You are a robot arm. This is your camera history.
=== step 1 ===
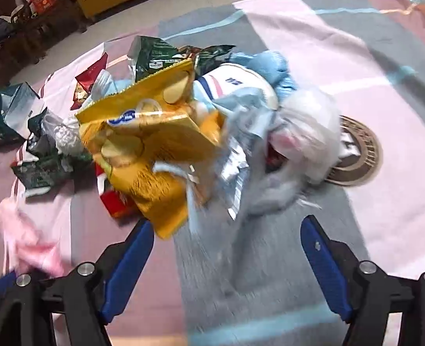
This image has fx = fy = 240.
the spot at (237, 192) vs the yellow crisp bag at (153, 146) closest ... the spot at (237, 192)
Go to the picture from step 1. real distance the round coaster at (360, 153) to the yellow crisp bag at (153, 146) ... 18.6 cm
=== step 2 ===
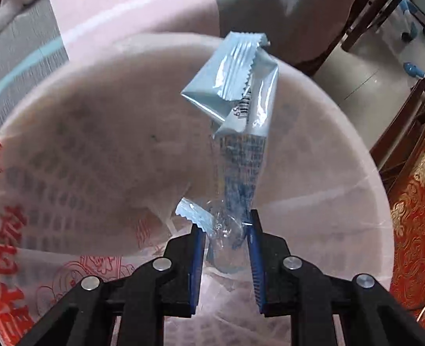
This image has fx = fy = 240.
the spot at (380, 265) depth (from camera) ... 11.8 cm
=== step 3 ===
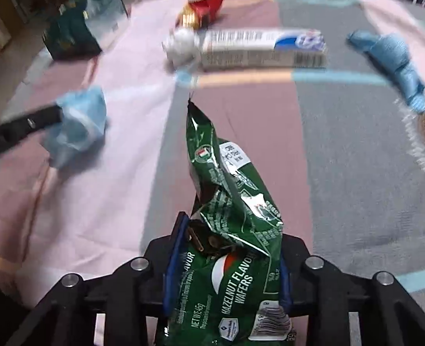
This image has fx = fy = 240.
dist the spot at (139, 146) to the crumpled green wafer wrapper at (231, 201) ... 14.8 cm
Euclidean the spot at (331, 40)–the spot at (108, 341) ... 33.8 cm
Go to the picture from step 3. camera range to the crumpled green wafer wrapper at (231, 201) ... 8.9 cm
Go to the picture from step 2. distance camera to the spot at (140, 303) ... 6.0 cm
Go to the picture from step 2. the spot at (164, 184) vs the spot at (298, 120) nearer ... the spot at (298, 120)
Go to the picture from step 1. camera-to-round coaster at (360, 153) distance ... 19.7 cm
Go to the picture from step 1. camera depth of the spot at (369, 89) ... 22.5 cm
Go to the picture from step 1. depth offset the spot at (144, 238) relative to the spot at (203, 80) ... -12.9 cm
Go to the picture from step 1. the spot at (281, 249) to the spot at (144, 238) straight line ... 11.6 cm
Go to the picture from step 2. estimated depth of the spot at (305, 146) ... 16.7 cm
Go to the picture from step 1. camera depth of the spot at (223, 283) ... 17.6 cm
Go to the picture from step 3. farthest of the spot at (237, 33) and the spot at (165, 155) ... the spot at (237, 33)
